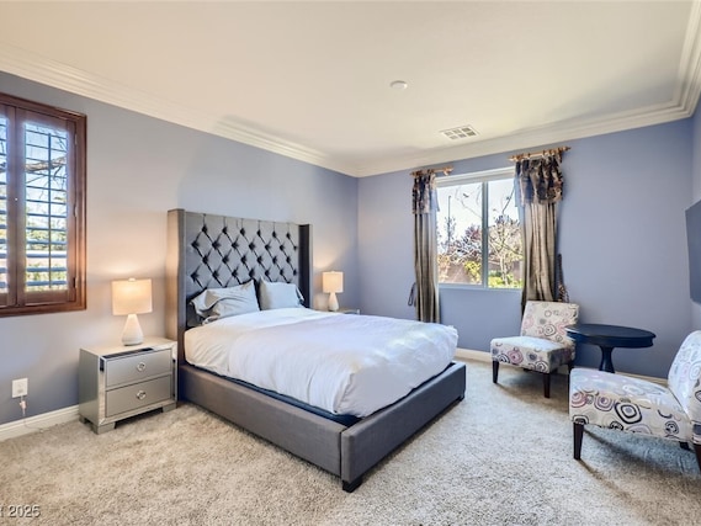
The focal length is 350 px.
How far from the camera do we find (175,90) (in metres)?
3.18

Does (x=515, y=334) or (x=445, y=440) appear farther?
(x=515, y=334)

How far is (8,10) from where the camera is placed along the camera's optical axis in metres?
2.22

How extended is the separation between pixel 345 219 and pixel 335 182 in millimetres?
582

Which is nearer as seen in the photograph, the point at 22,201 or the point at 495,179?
the point at 22,201

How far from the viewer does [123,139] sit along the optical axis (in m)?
3.20

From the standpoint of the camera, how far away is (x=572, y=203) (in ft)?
12.6

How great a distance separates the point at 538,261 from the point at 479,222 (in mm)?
949

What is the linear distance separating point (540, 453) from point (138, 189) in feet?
12.7

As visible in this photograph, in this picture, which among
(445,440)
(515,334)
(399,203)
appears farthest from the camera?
(399,203)

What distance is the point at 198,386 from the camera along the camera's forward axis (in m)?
3.03

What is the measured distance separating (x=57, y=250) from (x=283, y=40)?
237 cm

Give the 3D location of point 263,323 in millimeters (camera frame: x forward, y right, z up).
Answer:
(3186, -773, -540)

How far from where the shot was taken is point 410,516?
1767 mm

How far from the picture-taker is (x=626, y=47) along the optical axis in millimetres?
2389

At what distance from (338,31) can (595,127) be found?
3.00 meters

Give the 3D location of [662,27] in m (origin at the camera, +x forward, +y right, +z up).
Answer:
(2.18, 2.00, 1.51)

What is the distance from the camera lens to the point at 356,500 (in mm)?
1896

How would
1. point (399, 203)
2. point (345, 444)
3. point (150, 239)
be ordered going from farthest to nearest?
point (399, 203) → point (150, 239) → point (345, 444)

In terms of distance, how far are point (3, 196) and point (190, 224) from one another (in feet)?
4.20

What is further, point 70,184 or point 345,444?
point 70,184

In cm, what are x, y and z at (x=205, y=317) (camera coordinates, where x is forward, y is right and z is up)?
(343, -138, -52)

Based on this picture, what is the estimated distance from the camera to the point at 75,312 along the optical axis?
2.95 m
